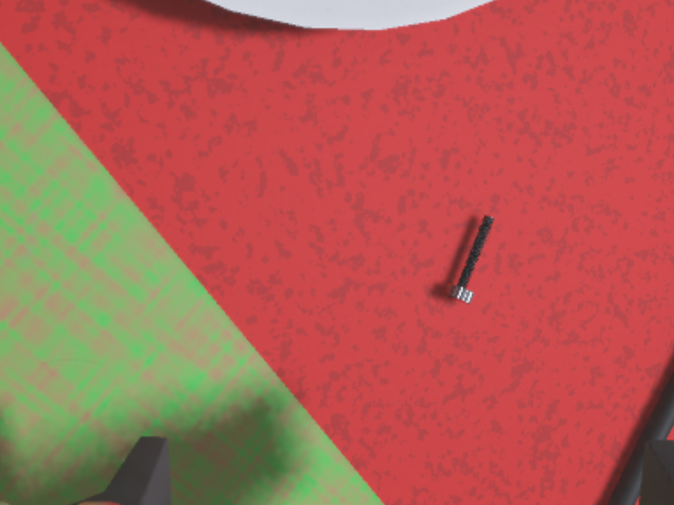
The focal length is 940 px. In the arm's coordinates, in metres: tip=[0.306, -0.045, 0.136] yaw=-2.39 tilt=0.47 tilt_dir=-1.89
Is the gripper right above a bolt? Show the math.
Bolt: pixel (470, 263)
Where the gripper would land: (293, 417)
Gap right in the picture ~ 0.045 m
Gap up in the picture ~ 0.035 m
Picture right, in the arm's axes = (cos(yaw), sin(yaw)) = (cos(-2.39), sin(-2.39)) = (-0.731, -0.683)
Picture up, in the arm's axes = (-sin(yaw), cos(yaw)) = (0.683, -0.731)
Move = gap right * picture right + gap up * picture up = 0.045 * (-0.731, -0.683) + 0.035 * (0.683, -0.731) = (-0.009, -0.056) m
Goal = tip + move = (0.306, -0.045) + (-0.009, -0.056) = (0.297, -0.101) m
Distance to move = sqrt((-0.009)**2 + (-0.056)**2) = 0.057 m
Lined up (within 0.02 m)? 0.057 >= 0.02, so no
